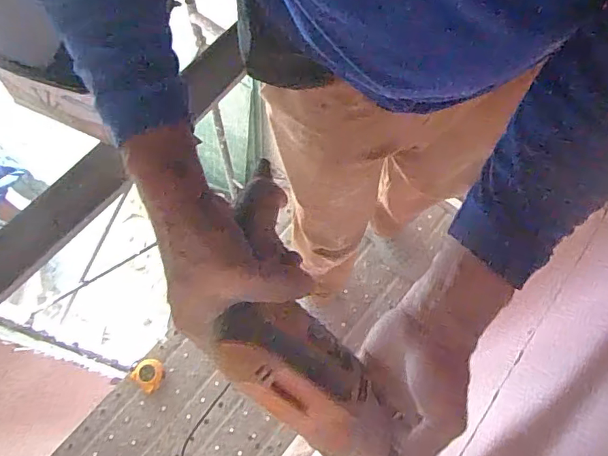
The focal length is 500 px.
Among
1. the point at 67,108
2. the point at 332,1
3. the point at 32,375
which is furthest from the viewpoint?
the point at 32,375

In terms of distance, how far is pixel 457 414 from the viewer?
0.379m

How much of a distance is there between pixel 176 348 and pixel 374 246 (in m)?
0.586

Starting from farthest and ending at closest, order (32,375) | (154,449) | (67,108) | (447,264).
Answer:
(32,375)
(154,449)
(67,108)
(447,264)

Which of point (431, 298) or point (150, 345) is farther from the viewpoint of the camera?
point (150, 345)

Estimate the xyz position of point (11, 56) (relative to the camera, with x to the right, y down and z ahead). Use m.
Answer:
(-0.267, -0.157, 0.454)

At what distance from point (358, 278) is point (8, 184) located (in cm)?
193.5

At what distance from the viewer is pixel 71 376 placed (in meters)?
1.463

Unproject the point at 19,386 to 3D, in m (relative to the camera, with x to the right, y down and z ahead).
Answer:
(-0.701, 0.392, 1.229)

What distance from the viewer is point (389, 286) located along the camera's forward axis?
1376 millimetres

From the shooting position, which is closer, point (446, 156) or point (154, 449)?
point (446, 156)

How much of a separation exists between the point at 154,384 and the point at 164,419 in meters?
0.085

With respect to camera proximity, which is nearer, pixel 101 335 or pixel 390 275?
pixel 390 275

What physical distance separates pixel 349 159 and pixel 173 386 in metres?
0.812

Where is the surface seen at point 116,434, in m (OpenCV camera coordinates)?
(-0.429, 0.474, 1.144)

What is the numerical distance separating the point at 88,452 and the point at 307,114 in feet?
3.185

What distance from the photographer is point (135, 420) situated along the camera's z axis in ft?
3.810

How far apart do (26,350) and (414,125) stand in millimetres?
1082

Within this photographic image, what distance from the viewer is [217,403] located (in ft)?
3.932

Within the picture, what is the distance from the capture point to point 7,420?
4.106 ft

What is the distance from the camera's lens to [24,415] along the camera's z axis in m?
1.314

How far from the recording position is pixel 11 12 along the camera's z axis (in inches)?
18.05

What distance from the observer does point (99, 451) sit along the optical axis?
112.7 centimetres
